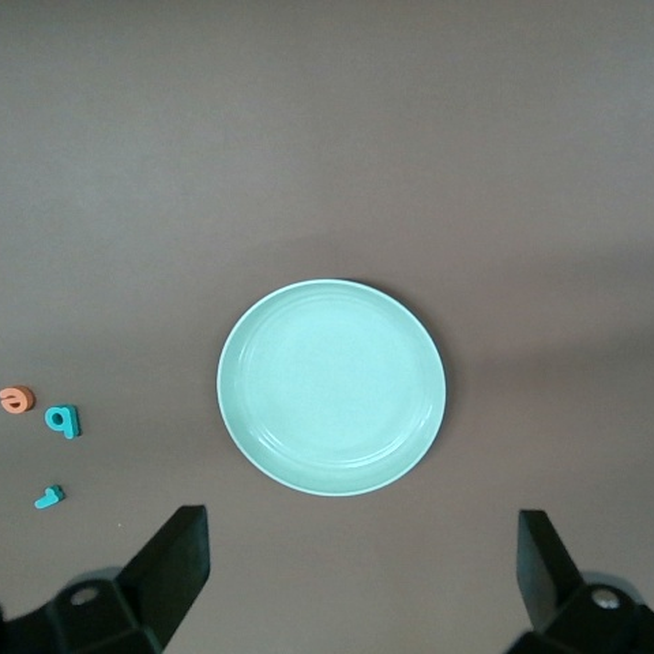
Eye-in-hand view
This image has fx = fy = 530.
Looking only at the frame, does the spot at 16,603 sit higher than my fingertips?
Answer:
No.
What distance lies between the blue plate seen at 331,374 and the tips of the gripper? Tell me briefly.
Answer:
The blue plate seen at 331,374 is 12.4 inches away.
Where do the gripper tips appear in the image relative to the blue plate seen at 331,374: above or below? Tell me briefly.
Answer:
In the image, the gripper tips are below the blue plate seen at 331,374.
